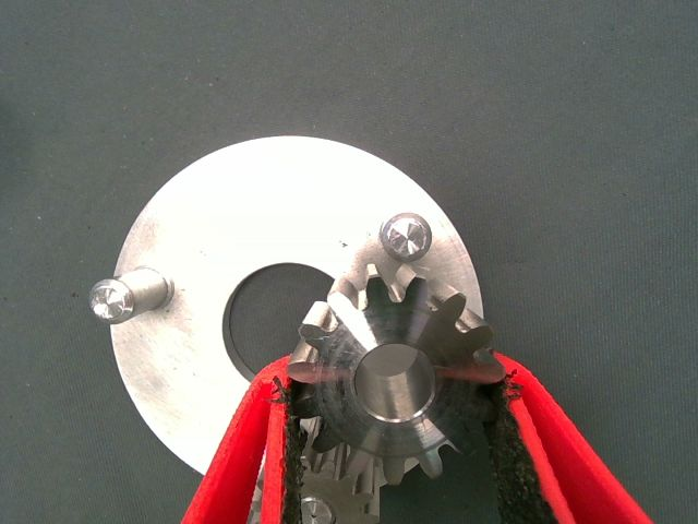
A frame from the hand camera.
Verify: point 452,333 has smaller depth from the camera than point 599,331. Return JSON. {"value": true}
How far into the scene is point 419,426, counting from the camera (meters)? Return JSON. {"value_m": 0.080}
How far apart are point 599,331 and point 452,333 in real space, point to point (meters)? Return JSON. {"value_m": 0.106}
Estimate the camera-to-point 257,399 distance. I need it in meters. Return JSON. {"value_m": 0.078}
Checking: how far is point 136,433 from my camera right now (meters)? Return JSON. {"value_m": 0.169}
